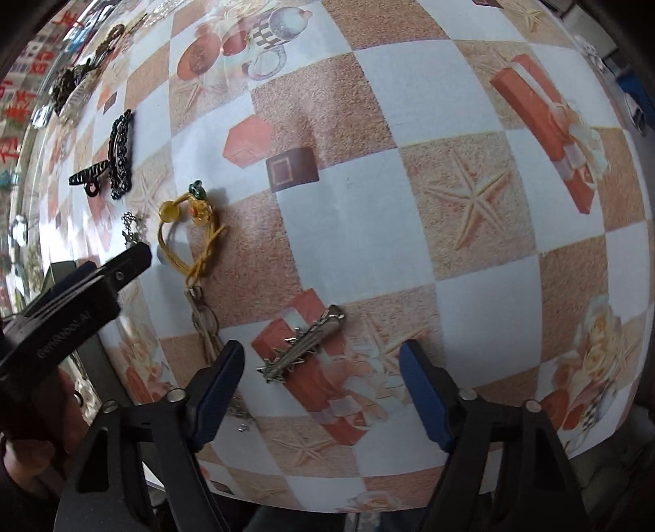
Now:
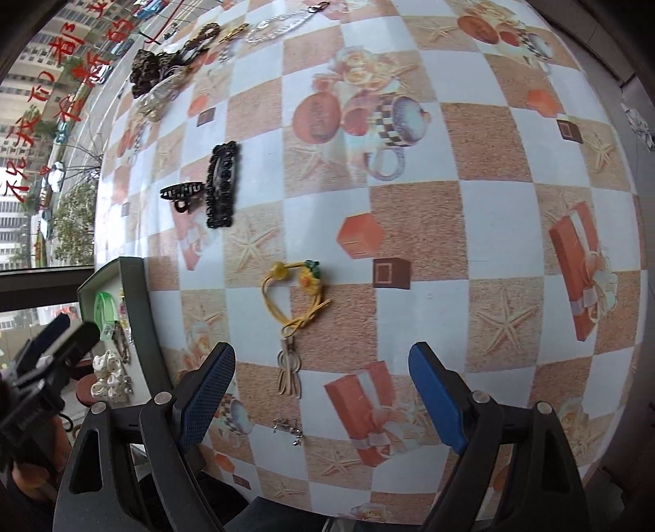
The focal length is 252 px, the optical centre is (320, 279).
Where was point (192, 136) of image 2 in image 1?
[99, 124]
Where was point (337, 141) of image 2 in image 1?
[217, 66]
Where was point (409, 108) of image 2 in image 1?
[287, 14]
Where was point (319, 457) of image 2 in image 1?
[281, 444]
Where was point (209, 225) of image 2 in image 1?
[114, 197]
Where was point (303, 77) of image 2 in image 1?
[188, 32]
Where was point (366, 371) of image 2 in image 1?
[293, 309]
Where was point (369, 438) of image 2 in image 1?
[331, 407]
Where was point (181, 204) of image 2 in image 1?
[92, 187]
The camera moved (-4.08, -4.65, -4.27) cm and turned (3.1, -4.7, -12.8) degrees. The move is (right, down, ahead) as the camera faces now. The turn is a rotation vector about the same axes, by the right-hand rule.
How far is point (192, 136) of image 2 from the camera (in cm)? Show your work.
Same point in image 1: (99, 124)
Lens distortion: too large to triangulate
Depth ~ 22.0 cm
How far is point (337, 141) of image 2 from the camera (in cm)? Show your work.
Same point in image 1: (217, 66)
Lens distortion: too large to triangulate
Depth ~ 17.0 cm
